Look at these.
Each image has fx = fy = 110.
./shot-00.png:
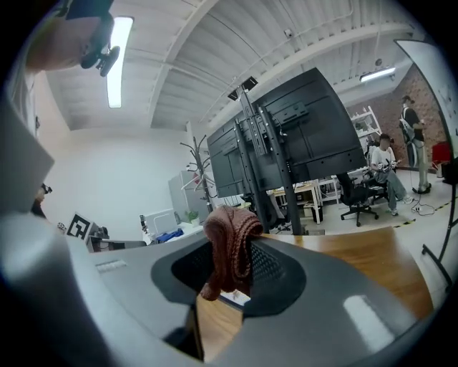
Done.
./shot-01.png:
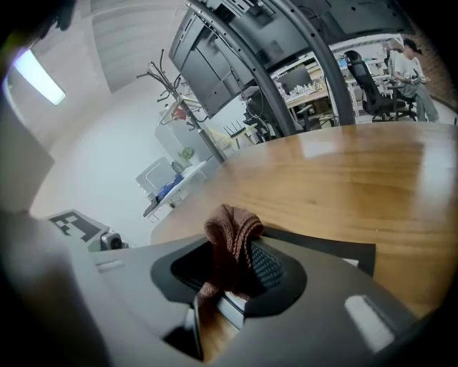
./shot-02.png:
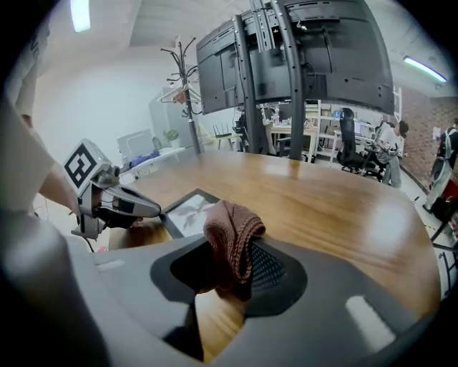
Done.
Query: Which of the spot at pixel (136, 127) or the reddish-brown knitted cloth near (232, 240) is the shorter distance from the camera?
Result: reddish-brown knitted cloth near (232, 240)
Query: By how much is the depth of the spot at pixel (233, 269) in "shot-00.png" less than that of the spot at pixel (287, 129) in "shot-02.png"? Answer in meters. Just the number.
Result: 1.610
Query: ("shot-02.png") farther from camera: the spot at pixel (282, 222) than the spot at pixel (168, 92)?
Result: no
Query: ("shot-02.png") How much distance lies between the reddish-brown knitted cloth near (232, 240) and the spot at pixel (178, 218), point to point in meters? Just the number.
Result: 0.145
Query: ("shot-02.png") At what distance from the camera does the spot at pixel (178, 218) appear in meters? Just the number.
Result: 0.190
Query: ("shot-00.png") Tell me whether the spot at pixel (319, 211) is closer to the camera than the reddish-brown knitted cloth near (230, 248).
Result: no
